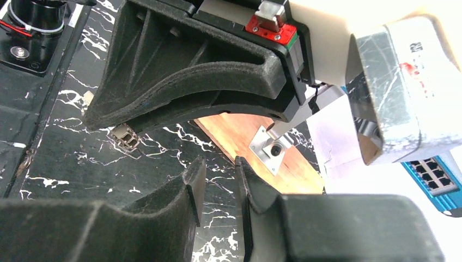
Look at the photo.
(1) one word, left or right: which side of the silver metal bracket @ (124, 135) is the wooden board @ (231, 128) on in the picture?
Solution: Right.
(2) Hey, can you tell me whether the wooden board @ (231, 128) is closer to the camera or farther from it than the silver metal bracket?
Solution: Farther.
